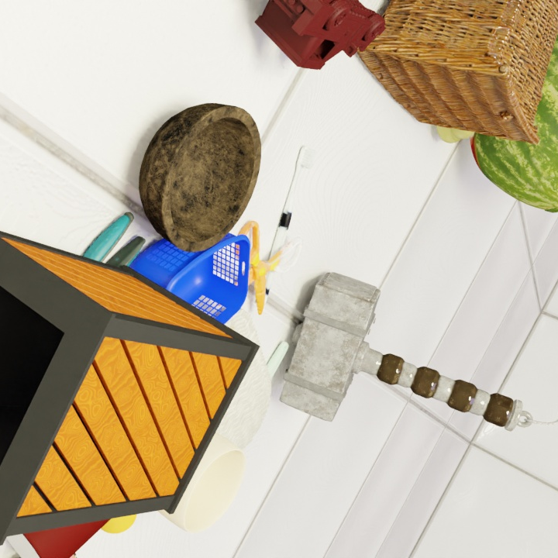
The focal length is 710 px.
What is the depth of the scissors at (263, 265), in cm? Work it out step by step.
Edges: (294, 244), (257, 314)
Physical span across the view ≈ 8.6 cm
Span in the image = √((294 − 257)² + (314 − 244)²) = 79 px
Distance from the camera = focal length × physical span ÷ span in the image = 710 × 8.6 ÷ 79 = 77.3 cm
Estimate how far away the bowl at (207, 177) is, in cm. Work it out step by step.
Edges: (199, 104), (199, 251)
Physical span across the view ≈ 12.0 cm
Span in the image = 251 − 104 = 147 px
Distance from the camera = focal length × physical span ÷ span in the image = 710 × 12.0 ÷ 147 = 58.0 cm
